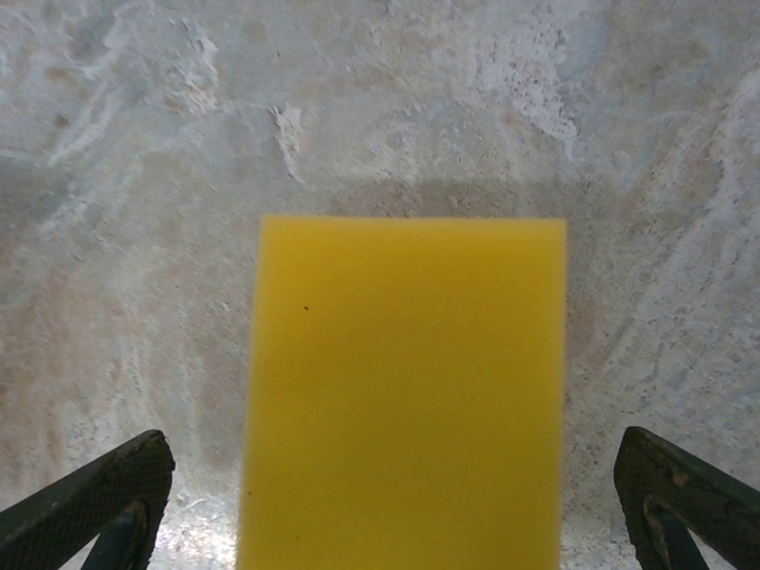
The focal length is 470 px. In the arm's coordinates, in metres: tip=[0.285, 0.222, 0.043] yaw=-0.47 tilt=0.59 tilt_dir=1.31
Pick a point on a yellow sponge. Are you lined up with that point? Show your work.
Yellow sponge: pixel (404, 392)
Going straight down, the gripper lands at: (396, 451)
Error right in the picture ≈ 0.002 m
Error up in the picture ≈ 0.012 m
Picture right, in the arm's axes = (cos(yaw), sin(yaw)) = (cos(-0.47), sin(-0.47)) = (0.892, -0.453)
Picture up, in the arm's axes = (-sin(yaw), cos(yaw)) = (0.453, 0.892)
Move = error right × picture right + error up × picture up = 0.002 × (0.892, -0.453) + 0.012 × (0.453, 0.892) = (0.007, 0.010) m
Target = tip + move = (0.285, 0.222) + (0.007, 0.010) = (0.292, 0.232) m
Distance to move = √(0.007² + 0.010²) = 0.012 m
Lined up (within 0.02 m)? 0.012 < 0.02, so yes
